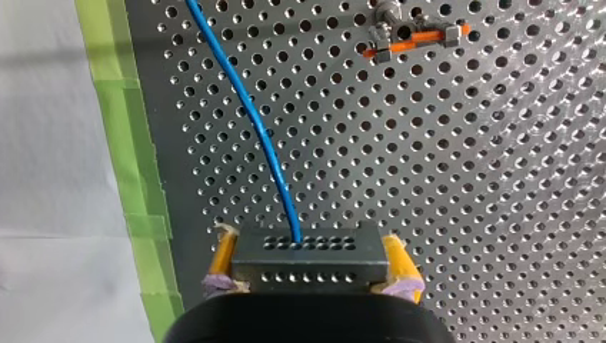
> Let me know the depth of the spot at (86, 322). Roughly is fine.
It's 48 cm away.
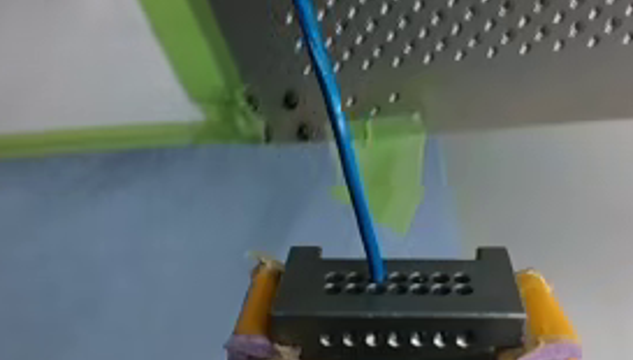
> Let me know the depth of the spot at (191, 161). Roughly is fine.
It's 60 cm away.
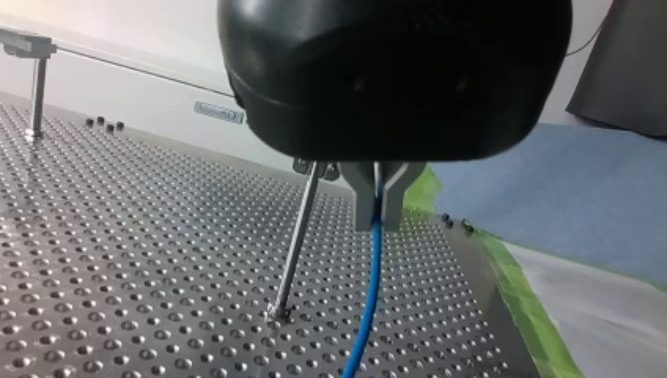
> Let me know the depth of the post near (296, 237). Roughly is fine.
It's 32 cm away.
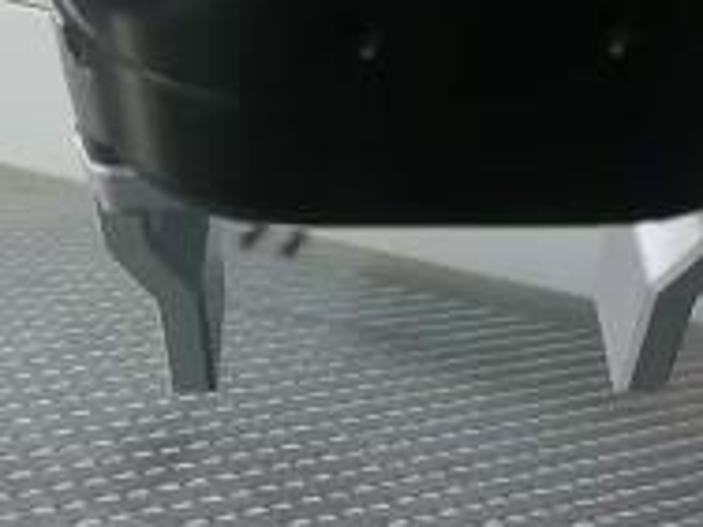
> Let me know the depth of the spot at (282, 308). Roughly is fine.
It's 69 cm away.
